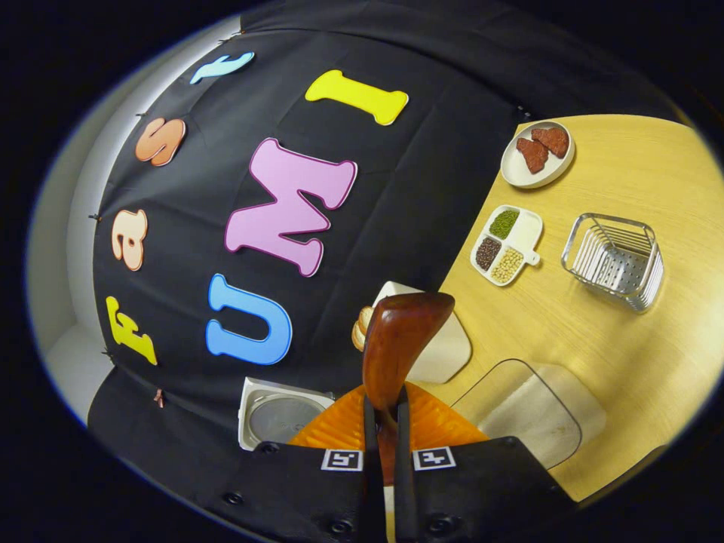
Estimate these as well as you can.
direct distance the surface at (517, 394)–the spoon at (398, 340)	0.33 m
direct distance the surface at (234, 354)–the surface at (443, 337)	0.76 m
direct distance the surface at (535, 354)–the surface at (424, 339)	0.32 m
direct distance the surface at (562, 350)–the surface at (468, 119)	0.73 m
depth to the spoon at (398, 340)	0.09 m
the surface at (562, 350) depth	0.23 m
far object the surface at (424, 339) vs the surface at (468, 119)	the surface at (468, 119)
